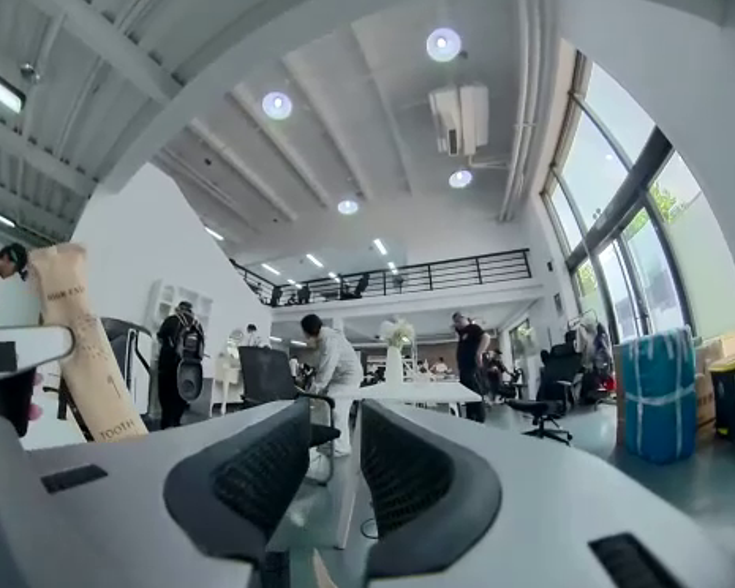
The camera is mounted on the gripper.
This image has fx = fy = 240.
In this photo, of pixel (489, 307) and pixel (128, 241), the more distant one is pixel (489, 307).
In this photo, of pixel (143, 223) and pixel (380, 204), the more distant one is pixel (380, 204).
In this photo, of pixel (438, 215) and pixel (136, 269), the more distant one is pixel (438, 215).
